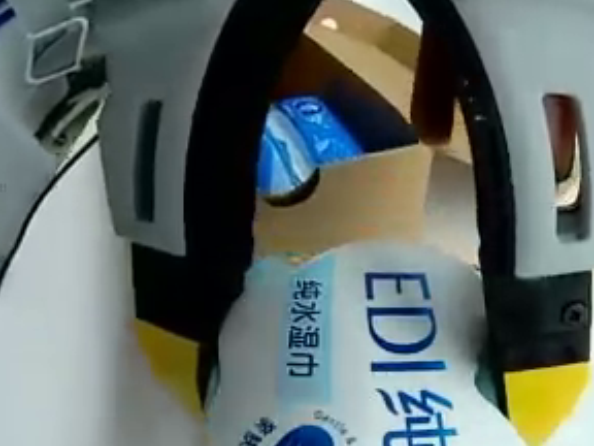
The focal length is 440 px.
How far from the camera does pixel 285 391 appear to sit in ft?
0.284

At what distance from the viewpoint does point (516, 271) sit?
69 mm

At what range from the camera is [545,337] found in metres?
0.073

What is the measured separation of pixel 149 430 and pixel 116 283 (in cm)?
10.9

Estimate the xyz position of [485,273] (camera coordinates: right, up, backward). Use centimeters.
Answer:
(3.5, -0.9, -7.6)

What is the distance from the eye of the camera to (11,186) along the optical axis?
1.108 ft

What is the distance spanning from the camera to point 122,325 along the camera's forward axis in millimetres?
250

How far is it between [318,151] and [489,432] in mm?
206

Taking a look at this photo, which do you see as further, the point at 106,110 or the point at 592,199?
the point at 106,110

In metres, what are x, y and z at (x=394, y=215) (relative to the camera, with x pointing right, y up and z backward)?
(0.053, 0.004, -0.234)

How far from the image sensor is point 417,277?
0.110 metres

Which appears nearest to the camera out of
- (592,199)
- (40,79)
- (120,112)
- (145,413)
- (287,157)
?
(592,199)

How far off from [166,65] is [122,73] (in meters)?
0.011

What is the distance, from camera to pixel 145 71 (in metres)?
0.078

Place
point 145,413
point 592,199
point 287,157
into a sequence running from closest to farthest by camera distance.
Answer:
point 592,199
point 145,413
point 287,157

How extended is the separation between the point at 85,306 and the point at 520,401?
0.870 feet

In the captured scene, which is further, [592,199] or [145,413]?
[145,413]

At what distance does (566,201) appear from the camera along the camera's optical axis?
6.5 cm

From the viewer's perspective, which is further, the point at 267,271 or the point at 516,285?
the point at 267,271

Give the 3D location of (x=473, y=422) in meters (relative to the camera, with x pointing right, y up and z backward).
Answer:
(0.036, -0.040, -0.077)

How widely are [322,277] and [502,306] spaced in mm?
49

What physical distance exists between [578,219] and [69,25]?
2.007 meters

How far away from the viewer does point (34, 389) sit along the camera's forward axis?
221mm
